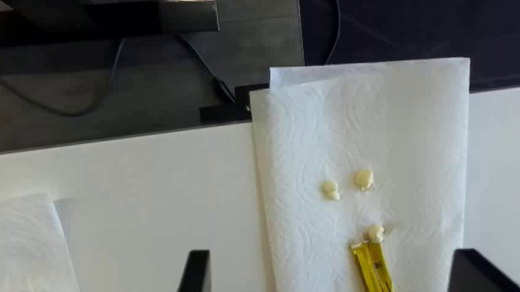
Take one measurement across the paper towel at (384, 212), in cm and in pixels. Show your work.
Physical size ≈ 17.9 cm
Edge pixels: (266, 218), (463, 208)
Size in the image = √((463 - 266)² + (218 - 208)²) = 197 px
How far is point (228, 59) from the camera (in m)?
1.14
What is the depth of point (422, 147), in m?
0.38
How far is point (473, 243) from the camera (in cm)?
41.8
